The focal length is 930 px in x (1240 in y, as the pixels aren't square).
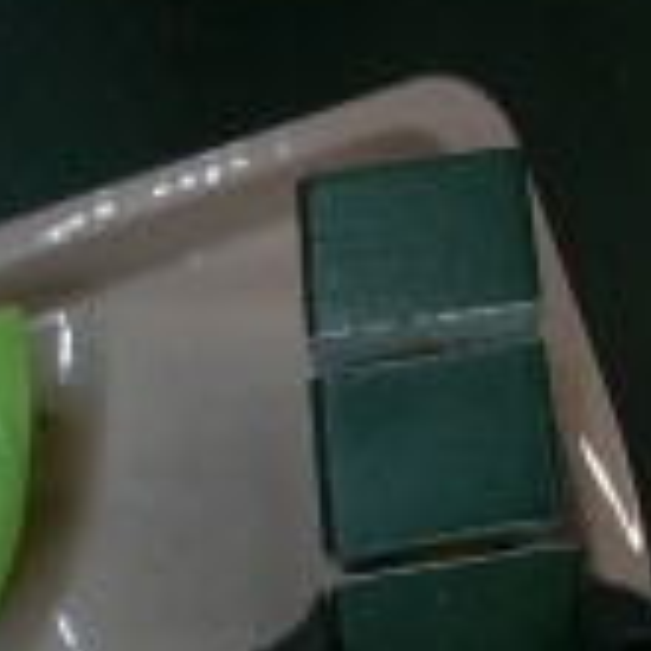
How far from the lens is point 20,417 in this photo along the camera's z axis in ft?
0.47

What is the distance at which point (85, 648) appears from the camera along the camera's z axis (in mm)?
156

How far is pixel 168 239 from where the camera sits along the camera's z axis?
16.3 centimetres

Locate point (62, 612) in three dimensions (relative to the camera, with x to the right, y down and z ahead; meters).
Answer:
(-0.044, 0.036, 0.157)

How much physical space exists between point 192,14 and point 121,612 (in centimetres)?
7.8

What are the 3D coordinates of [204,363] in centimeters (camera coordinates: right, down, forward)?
(-2.0, 0.5, 16.2)

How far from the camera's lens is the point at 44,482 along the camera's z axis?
0.16 metres

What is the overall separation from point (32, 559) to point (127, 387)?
0.03 meters

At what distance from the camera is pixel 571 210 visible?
162mm

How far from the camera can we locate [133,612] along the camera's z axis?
15.7 centimetres

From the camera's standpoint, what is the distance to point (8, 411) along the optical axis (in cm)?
14.3

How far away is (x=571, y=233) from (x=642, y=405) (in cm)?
2.6

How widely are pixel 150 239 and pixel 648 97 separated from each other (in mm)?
88

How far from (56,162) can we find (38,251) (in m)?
0.01

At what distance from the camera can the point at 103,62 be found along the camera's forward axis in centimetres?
17.1

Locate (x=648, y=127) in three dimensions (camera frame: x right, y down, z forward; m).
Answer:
(0.057, -0.026, 0.164)

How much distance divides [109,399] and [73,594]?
0.083ft

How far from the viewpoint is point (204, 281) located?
0.16 meters
